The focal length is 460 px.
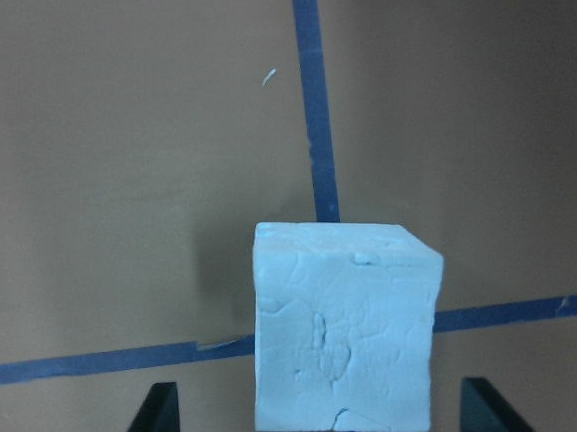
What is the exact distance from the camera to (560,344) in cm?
21.1

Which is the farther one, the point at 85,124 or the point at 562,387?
the point at 562,387

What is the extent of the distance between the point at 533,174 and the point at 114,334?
19.4 centimetres

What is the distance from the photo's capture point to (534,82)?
0.632ft

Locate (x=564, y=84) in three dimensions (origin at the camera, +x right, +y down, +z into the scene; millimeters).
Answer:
(113, -54, 193)

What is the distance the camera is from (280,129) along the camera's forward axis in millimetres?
192

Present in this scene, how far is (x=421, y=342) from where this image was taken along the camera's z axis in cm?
14.5

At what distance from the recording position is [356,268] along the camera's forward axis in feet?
0.465

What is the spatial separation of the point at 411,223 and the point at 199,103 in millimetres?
102

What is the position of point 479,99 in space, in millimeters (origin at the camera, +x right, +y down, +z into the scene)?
(79, -48, 193)

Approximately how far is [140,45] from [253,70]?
0.046 m

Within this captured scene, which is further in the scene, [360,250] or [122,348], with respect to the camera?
[122,348]

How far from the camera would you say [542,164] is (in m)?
0.198

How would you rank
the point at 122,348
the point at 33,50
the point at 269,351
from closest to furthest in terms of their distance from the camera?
1. the point at 269,351
2. the point at 33,50
3. the point at 122,348

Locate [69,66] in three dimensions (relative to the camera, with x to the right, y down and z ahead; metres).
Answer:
(-0.088, -0.060, 0.186)

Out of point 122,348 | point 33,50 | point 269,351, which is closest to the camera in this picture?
point 269,351

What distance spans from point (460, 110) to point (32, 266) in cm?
19.3

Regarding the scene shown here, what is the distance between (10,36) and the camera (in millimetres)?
183

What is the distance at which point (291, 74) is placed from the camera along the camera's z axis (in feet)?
0.620

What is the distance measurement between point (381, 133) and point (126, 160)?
0.107m

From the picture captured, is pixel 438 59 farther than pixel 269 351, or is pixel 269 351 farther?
pixel 438 59

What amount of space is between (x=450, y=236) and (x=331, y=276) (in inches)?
3.27

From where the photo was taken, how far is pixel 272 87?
0.622 feet
